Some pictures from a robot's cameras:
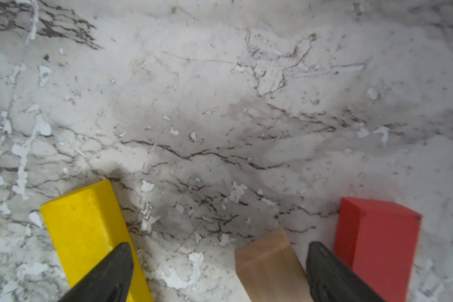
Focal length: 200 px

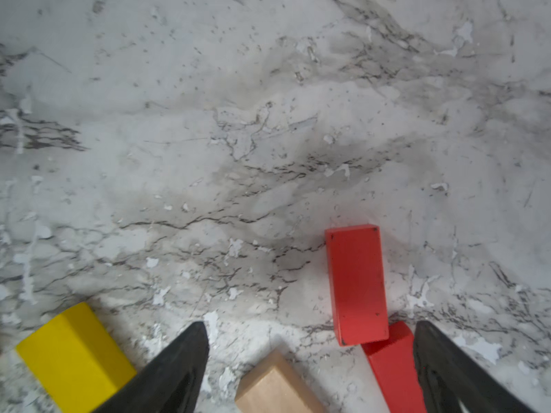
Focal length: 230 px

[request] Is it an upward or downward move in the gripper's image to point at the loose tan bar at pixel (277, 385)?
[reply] down
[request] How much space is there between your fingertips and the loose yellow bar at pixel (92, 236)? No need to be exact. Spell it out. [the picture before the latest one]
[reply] six centimetres
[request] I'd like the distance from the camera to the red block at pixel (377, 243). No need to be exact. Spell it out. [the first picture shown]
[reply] nine centimetres
